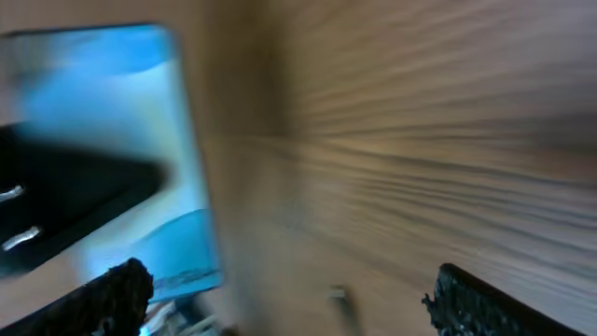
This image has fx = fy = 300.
The spot at pixel (x=486, y=28) appears at a camera distance of 10.4 cm.
The photo places the spot at pixel (x=289, y=257) at a depth of 28.6 cm.
The spot at pixel (x=580, y=251) has a depth from the camera of 10.2 cm.
Between the spot at pixel (x=380, y=108) and the spot at pixel (x=585, y=223), the object deeper in the scene is the spot at pixel (x=380, y=108).
In this image, the depth of the spot at pixel (x=266, y=264) is roughly 34.2 cm.
